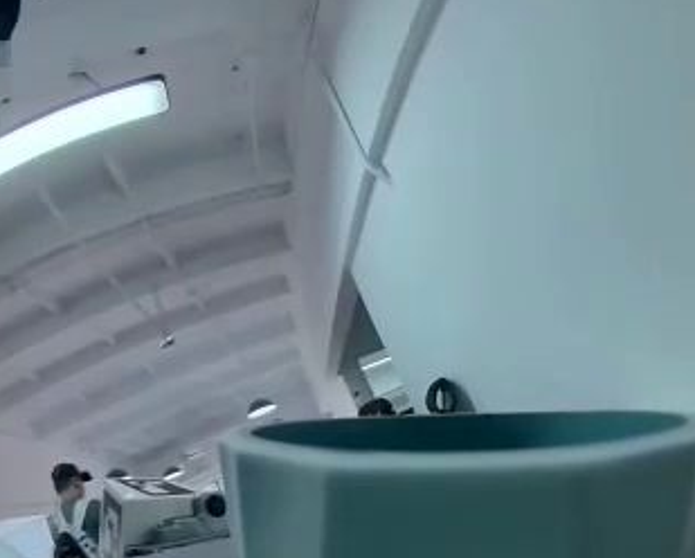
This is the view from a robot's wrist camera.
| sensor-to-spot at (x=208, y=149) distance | 287.0 cm. |
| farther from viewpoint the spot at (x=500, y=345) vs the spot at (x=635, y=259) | The spot at (x=500, y=345). |
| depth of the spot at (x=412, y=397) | 214.0 cm. |
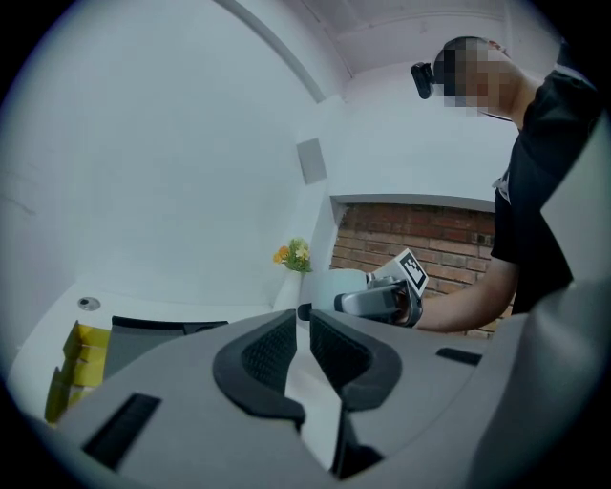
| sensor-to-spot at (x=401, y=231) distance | 61.0 cm. |
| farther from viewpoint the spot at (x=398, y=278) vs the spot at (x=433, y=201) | The spot at (x=433, y=201). |
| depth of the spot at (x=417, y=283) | 17.8 cm. |
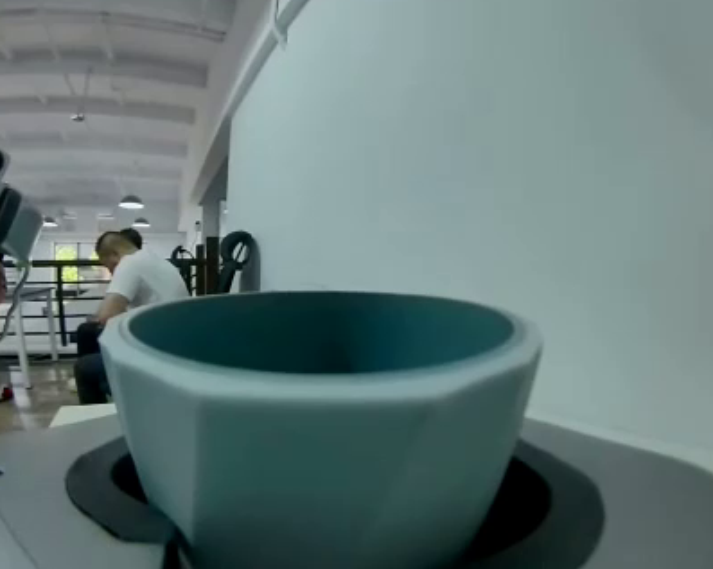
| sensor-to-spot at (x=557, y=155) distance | 31.6 cm. |
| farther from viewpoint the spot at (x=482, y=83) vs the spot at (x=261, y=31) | The spot at (x=261, y=31). |
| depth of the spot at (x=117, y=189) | 392.2 cm. |
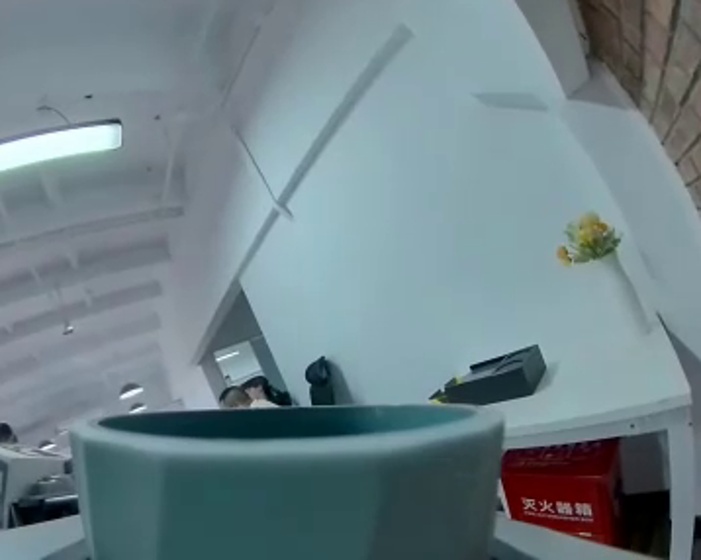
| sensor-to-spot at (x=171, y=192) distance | 282.7 cm. |
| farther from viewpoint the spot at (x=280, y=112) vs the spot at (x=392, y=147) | The spot at (x=280, y=112). |
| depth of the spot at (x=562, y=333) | 99.3 cm. |
